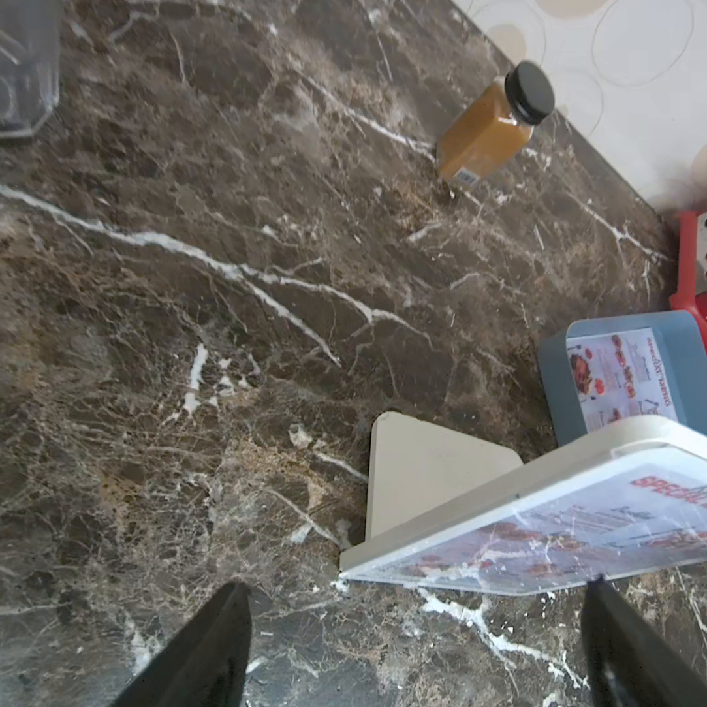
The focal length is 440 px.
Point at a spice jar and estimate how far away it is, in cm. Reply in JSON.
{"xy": [486, 136], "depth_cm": 35.7}
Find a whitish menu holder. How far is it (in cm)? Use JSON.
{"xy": [638, 501], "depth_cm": 17.4}
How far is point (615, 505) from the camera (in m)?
0.179
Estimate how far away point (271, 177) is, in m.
0.314
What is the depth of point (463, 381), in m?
0.373
